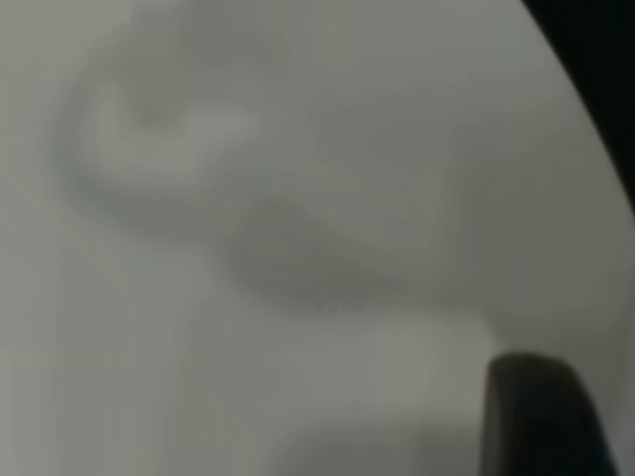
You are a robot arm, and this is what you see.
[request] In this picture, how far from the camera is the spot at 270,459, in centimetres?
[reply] 26.5 centimetres
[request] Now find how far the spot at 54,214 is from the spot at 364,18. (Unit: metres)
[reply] 0.075 metres
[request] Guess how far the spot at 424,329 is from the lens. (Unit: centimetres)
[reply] 26.4 centimetres
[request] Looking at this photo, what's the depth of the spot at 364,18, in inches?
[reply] 10.7 inches
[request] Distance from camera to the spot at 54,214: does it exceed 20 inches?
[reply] No
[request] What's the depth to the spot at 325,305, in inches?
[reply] 10.5 inches
